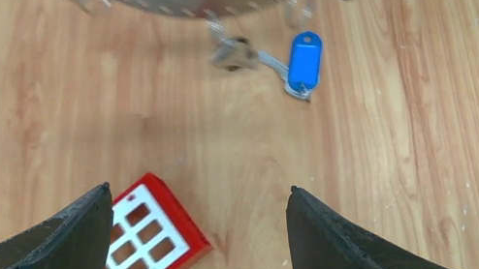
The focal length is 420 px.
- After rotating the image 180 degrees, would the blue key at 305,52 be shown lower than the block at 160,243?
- Yes
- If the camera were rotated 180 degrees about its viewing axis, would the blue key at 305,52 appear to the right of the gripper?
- No
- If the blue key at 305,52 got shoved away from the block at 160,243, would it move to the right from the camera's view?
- Yes
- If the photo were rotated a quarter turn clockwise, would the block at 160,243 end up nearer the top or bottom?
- Top
